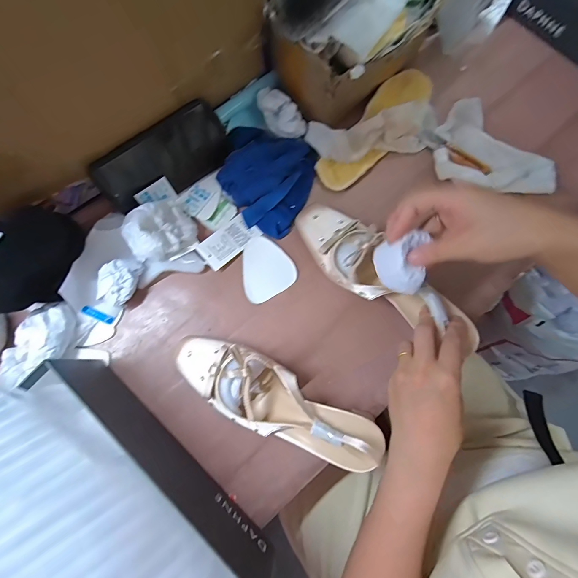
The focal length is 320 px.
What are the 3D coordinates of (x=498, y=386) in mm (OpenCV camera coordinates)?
(300, 139, 464)

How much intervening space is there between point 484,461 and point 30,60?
677mm

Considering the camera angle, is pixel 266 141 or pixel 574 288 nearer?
pixel 574 288

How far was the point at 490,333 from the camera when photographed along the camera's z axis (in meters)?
0.693

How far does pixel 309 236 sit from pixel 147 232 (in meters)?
0.195

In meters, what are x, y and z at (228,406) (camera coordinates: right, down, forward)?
(-0.065, 0.127, 0.350)

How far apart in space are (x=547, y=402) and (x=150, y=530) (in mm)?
1203

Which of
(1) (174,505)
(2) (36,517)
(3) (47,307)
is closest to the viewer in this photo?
(2) (36,517)

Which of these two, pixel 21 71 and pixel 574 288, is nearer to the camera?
pixel 574 288

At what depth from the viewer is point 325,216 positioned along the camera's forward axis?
40.0cm

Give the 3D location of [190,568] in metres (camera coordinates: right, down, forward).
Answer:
(-0.081, 0.227, 0.265)

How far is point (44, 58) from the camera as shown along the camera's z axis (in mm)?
338

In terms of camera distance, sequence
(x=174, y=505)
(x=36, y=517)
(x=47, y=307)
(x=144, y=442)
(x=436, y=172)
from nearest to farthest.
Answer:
(x=36, y=517)
(x=174, y=505)
(x=144, y=442)
(x=47, y=307)
(x=436, y=172)

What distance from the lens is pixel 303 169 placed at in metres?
0.431

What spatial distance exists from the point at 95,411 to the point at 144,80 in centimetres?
38.2

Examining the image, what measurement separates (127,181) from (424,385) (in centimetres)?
83.2

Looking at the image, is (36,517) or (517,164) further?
(517,164)

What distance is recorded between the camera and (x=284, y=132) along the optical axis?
0.431 meters

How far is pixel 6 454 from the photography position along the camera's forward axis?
25.9cm

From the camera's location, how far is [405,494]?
286 mm

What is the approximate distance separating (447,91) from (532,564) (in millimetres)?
545

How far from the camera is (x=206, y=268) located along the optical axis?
0.419 meters

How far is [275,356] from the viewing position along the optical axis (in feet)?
1.330
